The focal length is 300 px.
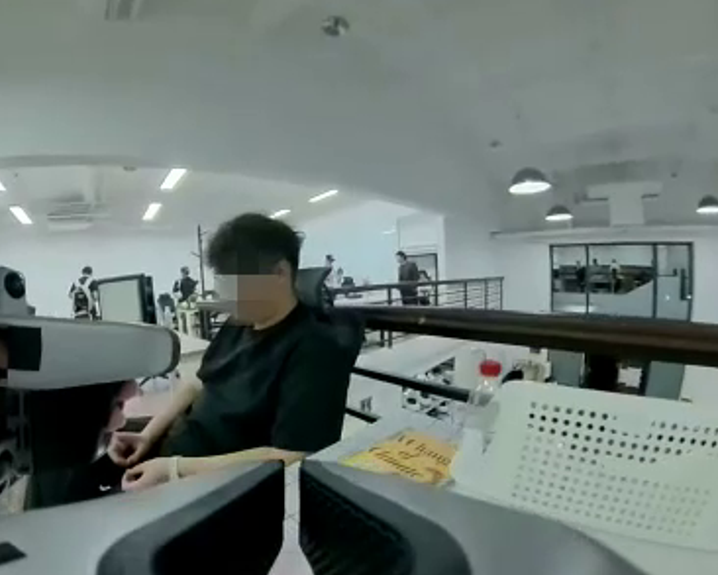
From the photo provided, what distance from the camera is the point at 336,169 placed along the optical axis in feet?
10.27

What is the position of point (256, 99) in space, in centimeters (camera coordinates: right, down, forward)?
(-85.0, -172.9, 234.1)

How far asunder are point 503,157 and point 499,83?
5.550 feet

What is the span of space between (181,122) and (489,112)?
3677 mm

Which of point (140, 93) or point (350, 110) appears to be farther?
point (350, 110)

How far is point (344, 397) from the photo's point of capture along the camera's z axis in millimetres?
660

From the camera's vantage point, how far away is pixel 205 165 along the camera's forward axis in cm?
215.1

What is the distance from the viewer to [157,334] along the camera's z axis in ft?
0.37

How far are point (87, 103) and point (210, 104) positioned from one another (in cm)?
98.6

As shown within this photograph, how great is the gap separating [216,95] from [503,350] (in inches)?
280.12

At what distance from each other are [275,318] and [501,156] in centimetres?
512.1

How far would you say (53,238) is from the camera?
3792 mm

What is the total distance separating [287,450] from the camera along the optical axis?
0.54 metres

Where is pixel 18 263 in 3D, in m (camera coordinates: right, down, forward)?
(-6.097, -0.636, 3.201)

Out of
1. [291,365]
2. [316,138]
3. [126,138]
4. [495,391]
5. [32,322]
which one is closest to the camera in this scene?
[32,322]

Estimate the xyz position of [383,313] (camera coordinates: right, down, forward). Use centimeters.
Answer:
(7.5, 7.7, 90.5)

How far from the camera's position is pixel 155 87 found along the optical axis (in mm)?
1739

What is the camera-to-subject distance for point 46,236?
3.66m

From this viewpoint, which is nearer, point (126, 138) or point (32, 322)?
point (32, 322)

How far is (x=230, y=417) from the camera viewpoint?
1.992 feet

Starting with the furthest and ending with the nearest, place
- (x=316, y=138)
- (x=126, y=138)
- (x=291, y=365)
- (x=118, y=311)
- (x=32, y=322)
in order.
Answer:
1. (x=316, y=138)
2. (x=126, y=138)
3. (x=118, y=311)
4. (x=291, y=365)
5. (x=32, y=322)

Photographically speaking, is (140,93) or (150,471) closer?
(150,471)

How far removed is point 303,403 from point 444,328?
16.59 inches
